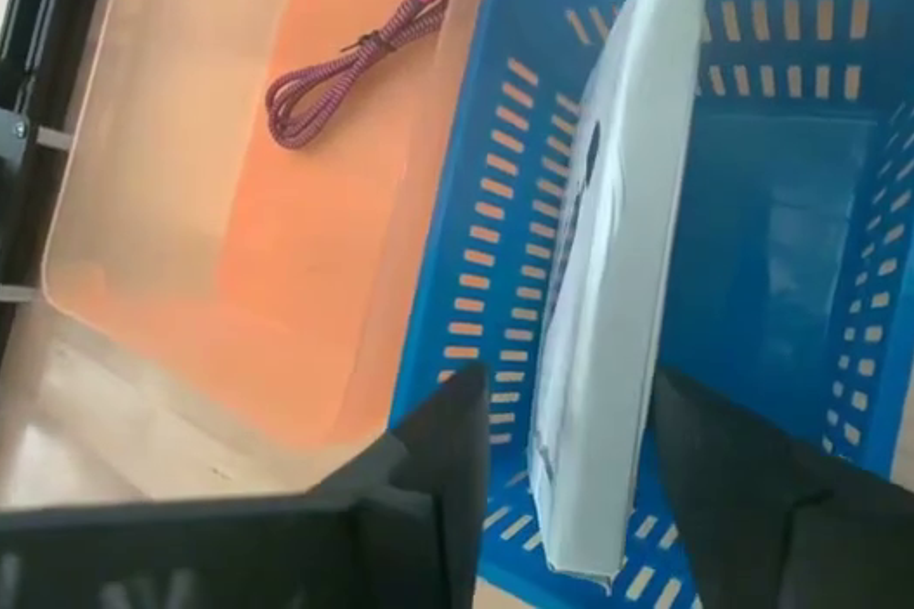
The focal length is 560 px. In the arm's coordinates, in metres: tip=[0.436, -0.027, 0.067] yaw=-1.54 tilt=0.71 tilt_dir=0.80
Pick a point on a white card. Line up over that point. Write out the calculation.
White card: pixel (616, 261)
Going straight down, the gripper lands at: (596, 392)
Gap right in the image ≈ 0.013 m
Gap up in the image ≈ 0.022 m
Image right, in the arm's axes = (cos(yaw), sin(yaw)) = (cos(-1.54), sin(-1.54)) = (0.031, -1.000)
Image up, in the arm's axes = (-sin(yaw), cos(yaw)) = (1.000, 0.031)
Move = gap right × image right + gap up × image up = 0.013 × (0.031, -1.000) + 0.022 × (1.000, 0.031) = (0.022, -0.012) m
Target = tip + move = (0.436, -0.027) + (0.022, -0.012) = (0.458, -0.039) m
Length of the move = √(0.022² + (-0.012)²) = 0.025 m
Lined up before moving (within 0.02 m)? 0.025 ≥ 0.02, so no
